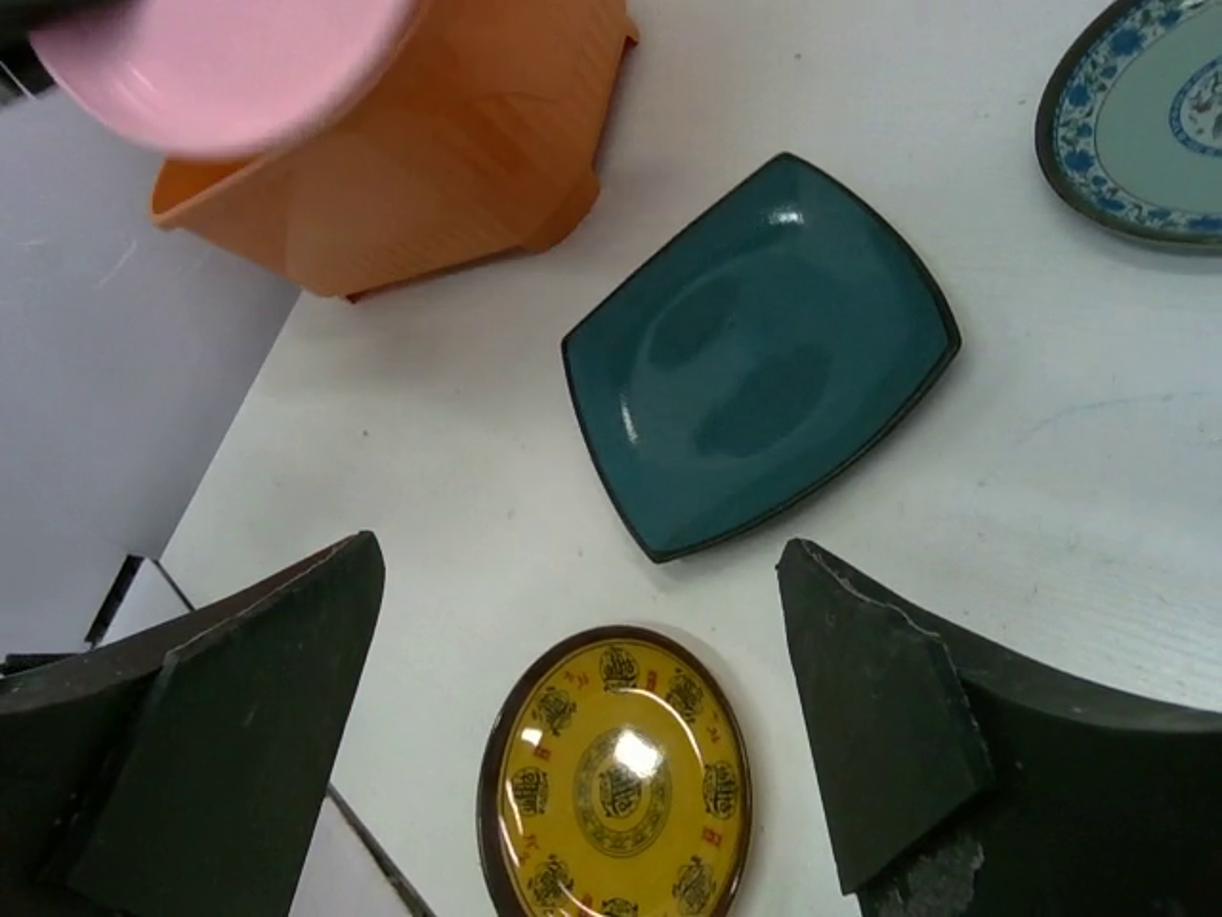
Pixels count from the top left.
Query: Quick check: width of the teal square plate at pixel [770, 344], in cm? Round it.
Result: About 18cm
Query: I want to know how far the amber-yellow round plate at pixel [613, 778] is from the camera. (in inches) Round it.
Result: About 14in
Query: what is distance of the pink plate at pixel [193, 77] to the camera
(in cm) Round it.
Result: About 32cm
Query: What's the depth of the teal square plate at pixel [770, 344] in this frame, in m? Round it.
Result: About 0.37m
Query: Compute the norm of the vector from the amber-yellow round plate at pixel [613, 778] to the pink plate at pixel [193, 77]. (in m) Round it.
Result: About 0.36m
